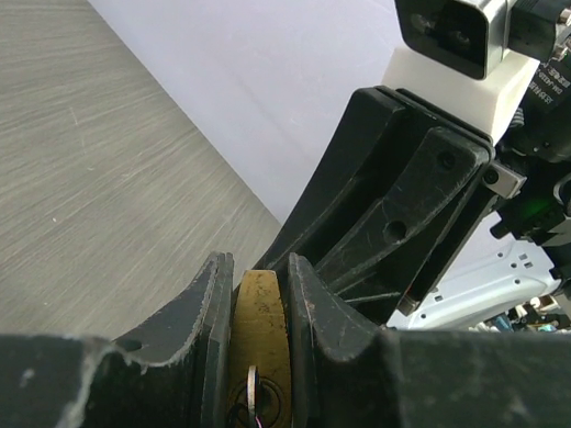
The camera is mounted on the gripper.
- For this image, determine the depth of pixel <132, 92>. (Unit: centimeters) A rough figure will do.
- Approximately 65 centimeters.
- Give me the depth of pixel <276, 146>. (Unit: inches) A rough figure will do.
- I'd say 30 inches.
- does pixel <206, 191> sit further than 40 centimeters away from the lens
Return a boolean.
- true
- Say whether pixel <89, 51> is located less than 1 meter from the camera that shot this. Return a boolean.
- true
